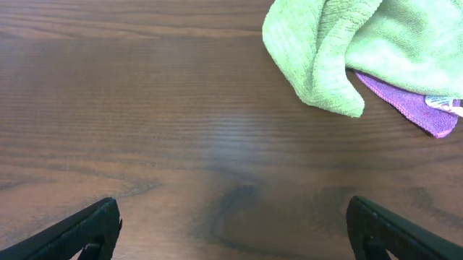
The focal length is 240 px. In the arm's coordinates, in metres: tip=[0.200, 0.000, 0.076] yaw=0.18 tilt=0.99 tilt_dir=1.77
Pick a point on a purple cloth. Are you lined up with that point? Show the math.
Purple cloth: at (436, 121)
Where the gripper would land if lowered vertically: (231, 241)
Gap right in the image ≈ 0.185 m
Gap up in the image ≈ 0.099 m
Image right, in the arm's axes = (cos(yaw), sin(yaw)) = (cos(0.18), sin(0.18)) = (0.984, 0.179)
Image up, in the arm's axes = (-sin(yaw), cos(yaw)) = (-0.179, 0.984)
Move = gap right · image right + gap up · image up = 0.185 · (0.984, 0.179) + 0.099 · (-0.179, 0.984) = (0.164, 0.131) m
Target = tip + move = (0.200, 0.000) + (0.164, 0.131) = (0.364, 0.131) m
Distance to move = √(0.164² + 0.131²) = 0.210 m
Lined up (within 0.02 m)? 0.210 ≥ 0.02, so no
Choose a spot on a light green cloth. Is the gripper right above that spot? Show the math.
Light green cloth: at (393, 39)
Where the gripper would land if lowered vertically: (231, 241)
Gap right in the image ≈ 0.156 m
Gap up in the image ≈ 0.174 m
Image right, in the arm's axes = (cos(yaw), sin(yaw)) = (cos(0.18), sin(0.18)) = (0.984, 0.179)
Image up, in the arm's axes = (-sin(yaw), cos(yaw)) = (-0.179, 0.984)
Move = gap right · image right + gap up · image up = 0.156 · (0.984, 0.179) + 0.174 · (-0.179, 0.984) = (0.122, 0.199) m
Target = tip + move = (0.200, 0.000) + (0.122, 0.199) = (0.322, 0.199) m
Distance to move = √(0.122² + 0.199²) = 0.233 m
Lined up (within 0.02 m)? 0.233 ≥ 0.02, so no
